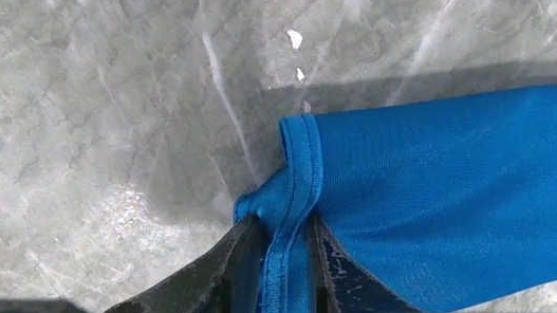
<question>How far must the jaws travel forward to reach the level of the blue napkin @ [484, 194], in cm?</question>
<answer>Ignoring sideways offset, the blue napkin @ [484, 194] is ahead of the fingertips along the approach axis by 0.9 centimeters.</answer>
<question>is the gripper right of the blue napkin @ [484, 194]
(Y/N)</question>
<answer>N</answer>
